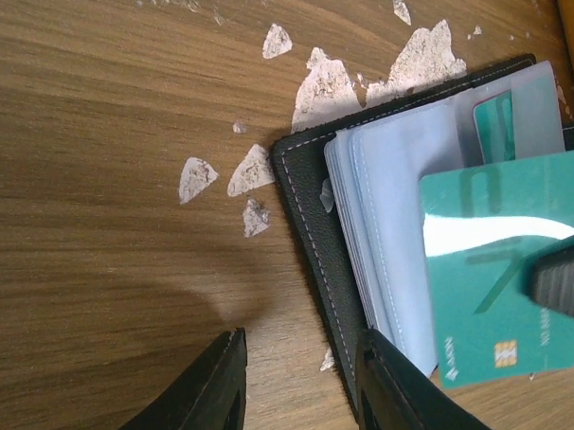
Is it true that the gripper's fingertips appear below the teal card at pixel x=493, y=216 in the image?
Yes.
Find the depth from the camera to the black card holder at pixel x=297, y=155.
Approximately 4.2 in.
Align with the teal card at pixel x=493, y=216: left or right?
Right.
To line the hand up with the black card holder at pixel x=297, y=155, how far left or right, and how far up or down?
0.0 in to the left / 1.7 in up.
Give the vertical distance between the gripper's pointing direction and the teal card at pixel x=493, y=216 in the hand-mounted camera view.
0.7 in up.
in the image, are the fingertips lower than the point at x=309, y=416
No.
